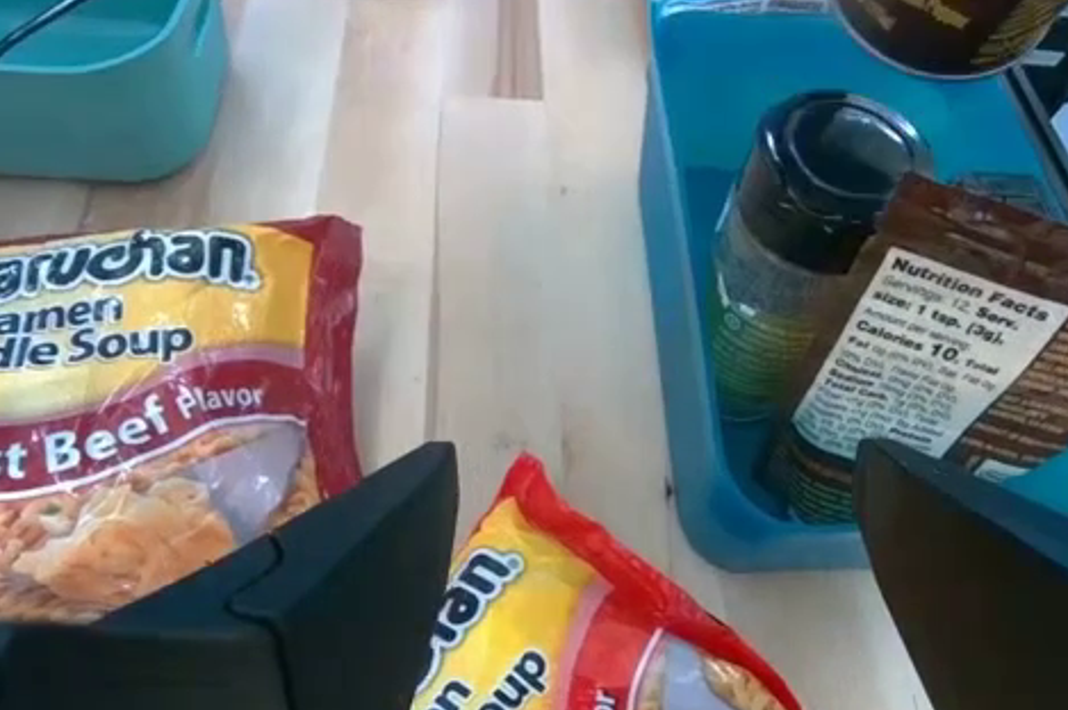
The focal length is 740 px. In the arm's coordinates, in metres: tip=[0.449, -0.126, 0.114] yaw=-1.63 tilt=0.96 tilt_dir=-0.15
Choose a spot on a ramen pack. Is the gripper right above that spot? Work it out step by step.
Ramen pack: at (597, 658)
Going straight down, the gripper lands at: (603, 621)
Offset right in the image ≈ -0.002 m
Offset up in the image ≈ -0.008 m
Image right, in the arm's axes = (cos(yaw), sin(yaw)) = (cos(-1.63), sin(-1.63)) = (-0.059, -0.998)
Image up, in the arm's axes = (-sin(yaw), cos(yaw)) = (0.998, -0.059)
Move = offset right × image right + offset up × image up = -0.002 × (-0.059, -0.998) + (-0.008) × (0.998, -0.059) = (-0.008, 0.002) m
Target = tip + move = (0.449, -0.126) + (-0.008, 0.002) = (0.441, -0.124) m
Distance to move = √((-0.008)² + 0.002²) = 0.008 m
Lined up (within 0.02 m)? 0.008 < 0.02, so yes
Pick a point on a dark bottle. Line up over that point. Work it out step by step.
Dark bottle: at (807, 240)
Going straight down, the gripper lands at: (603, 621)
Offset right in the image ≈ 0.043 m
Offset up in the image ≈ 0.076 m
Image right, in the arm's axes = (cos(yaw), sin(yaw)) = (cos(-1.63), sin(-1.63)) = (-0.059, -0.998)
Image up, in the arm's axes = (-sin(yaw), cos(yaw)) = (0.998, -0.059)
Move = offset right × image right + offset up × image up = 0.043 × (-0.059, -0.998) + 0.076 × (0.998, -0.059) = (0.073, -0.047) m
Target = tip + move = (0.449, -0.126) + (0.073, -0.047) = (0.522, -0.173) m
Distance to move = √(0.073² + (-0.047)²) = 0.087 m
Lined up before moving (within 0.02 m)? 0.087 ≥ 0.02, so no
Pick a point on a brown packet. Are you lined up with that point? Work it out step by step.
Brown packet: at (1003, 351)
Going straight down, the gripper lands at: (603, 621)
Offset right in the image ≈ 0.085 m
Offset up in the image ≈ 0.048 m
Image right, in the arm's axes = (cos(yaw), sin(yaw)) = (cos(-1.63), sin(-1.63)) = (-0.059, -0.998)
Image up, in the arm's axes = (-sin(yaw), cos(yaw)) = (0.998, -0.059)
Move = offset right × image right + offset up × image up = 0.085 × (-0.059, -0.998) + 0.048 × (0.998, -0.059) = (0.043, -0.088) m
Target = tip + move = (0.449, -0.126) + (0.043, -0.088) = (0.492, -0.214) m
Distance to move = √(0.043² + (-0.088)²) = 0.098 m
Lined up (within 0.02 m)? 0.098 ≥ 0.02, so no
